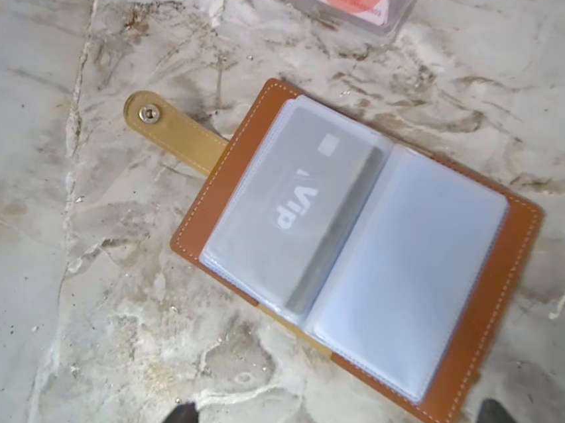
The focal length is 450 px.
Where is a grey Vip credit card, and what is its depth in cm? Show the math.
Pixel: (278, 237)
Edge pixels: (248, 292), (345, 117)
Size in the image = sqrt((345 - 248)^2 + (292 - 117)^2) = 200 px
Real size ≈ 9.5 cm
Depth = focal length * real size / size in the image = 450 * 9.5 / 200 = 21.4 cm
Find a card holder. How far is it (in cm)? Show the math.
Pixel: (379, 263)
Edge pixels: (215, 165), (498, 324)
Size in the image = sqrt((498 - 215)^2 + (324 - 165)^2) = 325 px
Real size ≈ 15.9 cm
Depth = focal length * real size / size in the image = 450 * 15.9 / 325 = 22.0 cm
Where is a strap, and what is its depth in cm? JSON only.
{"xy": [154, 116], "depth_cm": 23.6}
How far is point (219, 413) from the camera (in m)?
0.208
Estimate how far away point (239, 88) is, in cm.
26.2
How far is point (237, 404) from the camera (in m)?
0.207
